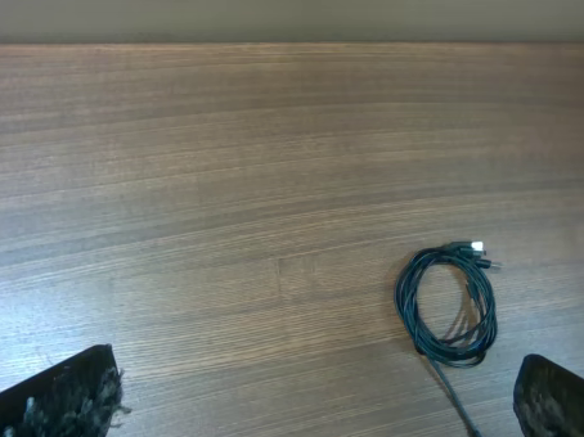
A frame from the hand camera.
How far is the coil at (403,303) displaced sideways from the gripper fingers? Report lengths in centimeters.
right by 8.6
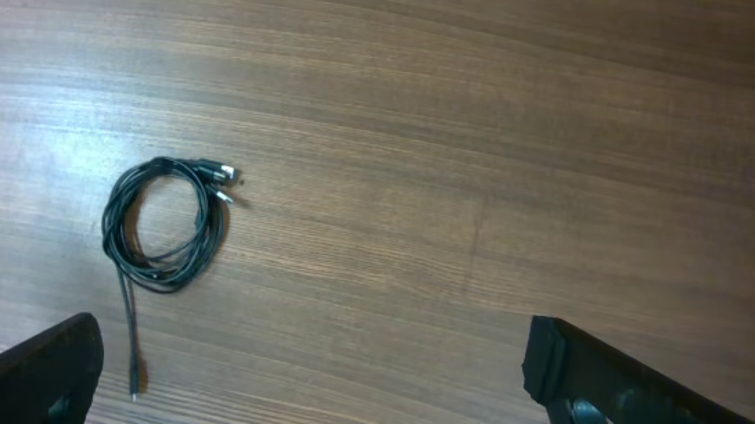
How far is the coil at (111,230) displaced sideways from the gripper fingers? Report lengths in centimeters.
left by 20.7
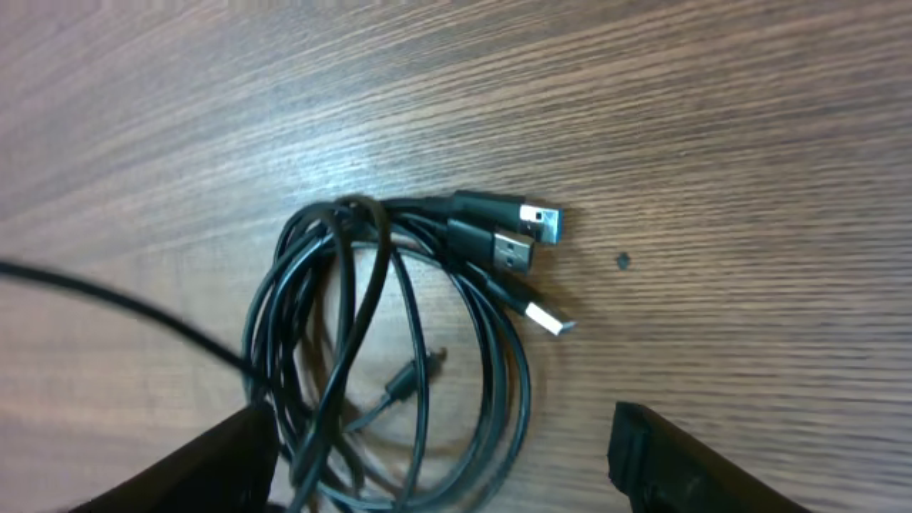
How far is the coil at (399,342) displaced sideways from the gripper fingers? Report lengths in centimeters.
left by 2.1
